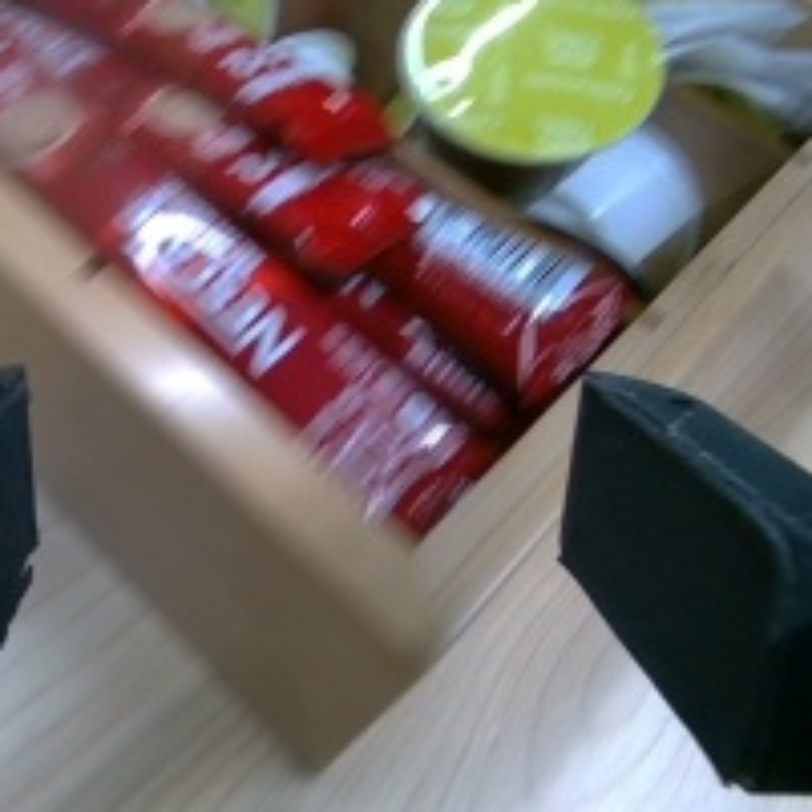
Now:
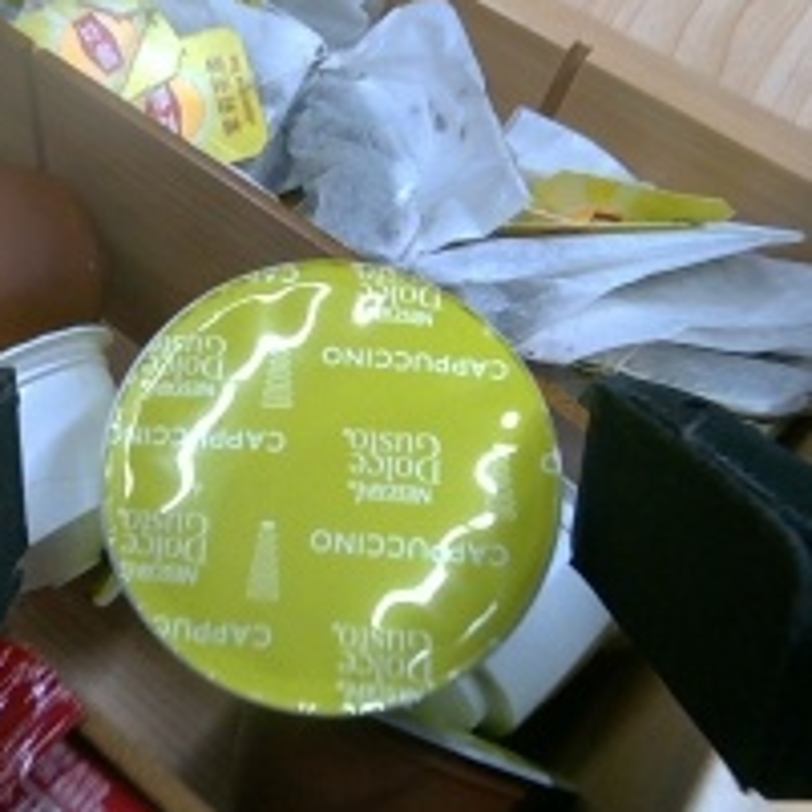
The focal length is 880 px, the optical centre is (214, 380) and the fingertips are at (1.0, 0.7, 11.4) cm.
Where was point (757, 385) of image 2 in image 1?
[772, 90]
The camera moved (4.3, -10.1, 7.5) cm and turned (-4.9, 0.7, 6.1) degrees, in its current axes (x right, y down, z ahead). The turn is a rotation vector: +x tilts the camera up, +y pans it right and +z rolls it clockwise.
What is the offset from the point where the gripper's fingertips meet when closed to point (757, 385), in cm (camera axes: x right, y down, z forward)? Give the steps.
Same point in image 1: (772, 90)
Lens distortion: small
Without the rotation = (772, 90) rotated by (4.9, -0.7, -6.1) degrees = (738, -53)
Disparity in y = -53 - 385 = -438 px
Pixels from centre = -53 - 380 = -433 px
Depth = (focal length · move down - pixels from centre · move ahead) / disparity = (880 · (-10.1) - (-433) · 7.5) / (-438) = (-8888 - (-3247.5)) / (-438) = -5640.5 / (-438) = 12.9 cm
Right of the camera = (x - centre x) · depth / focal length = (757 - 214) · 12.9 / 880 = 8.0 cm
Down from the camera = (y - centre y) · depth / focal length = (385 - 380) · 12.9 / 880 = 0.1 cm
Offset = (right, down, depth) - fingertips = (8.0, 0.1, 12.9) - (1.0, 0.7, 11.4) = (7.0, -0.6, 1.5) cm
Between the fingers? no
